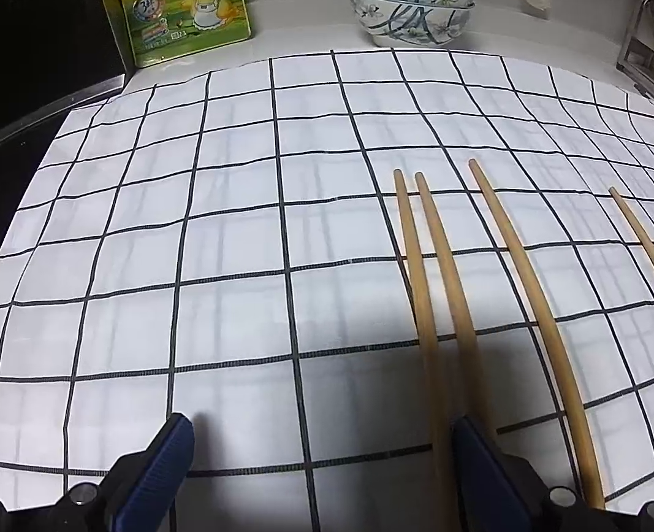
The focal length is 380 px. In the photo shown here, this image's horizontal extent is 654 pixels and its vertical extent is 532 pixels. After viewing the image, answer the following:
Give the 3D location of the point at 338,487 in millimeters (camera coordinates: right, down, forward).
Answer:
(4, 69, 103)

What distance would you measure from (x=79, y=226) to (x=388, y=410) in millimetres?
183

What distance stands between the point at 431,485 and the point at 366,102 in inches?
8.80

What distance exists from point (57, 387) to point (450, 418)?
0.509ft

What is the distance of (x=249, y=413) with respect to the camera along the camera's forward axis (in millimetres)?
118

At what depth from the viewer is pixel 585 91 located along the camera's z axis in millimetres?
256

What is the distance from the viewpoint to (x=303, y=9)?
350 millimetres

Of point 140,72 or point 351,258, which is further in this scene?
point 140,72

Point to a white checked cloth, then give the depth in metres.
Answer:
[231, 213], 0.176 metres

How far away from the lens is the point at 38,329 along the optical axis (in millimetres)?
136

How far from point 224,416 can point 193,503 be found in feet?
0.107

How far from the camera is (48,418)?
4.41 inches

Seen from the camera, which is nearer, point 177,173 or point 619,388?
point 619,388

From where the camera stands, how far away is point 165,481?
7.9cm

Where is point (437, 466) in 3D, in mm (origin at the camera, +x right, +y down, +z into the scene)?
(37, 64, 105)

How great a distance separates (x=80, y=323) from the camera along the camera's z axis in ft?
0.458

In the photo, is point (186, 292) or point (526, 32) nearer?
point (186, 292)

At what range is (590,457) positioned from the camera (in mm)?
99
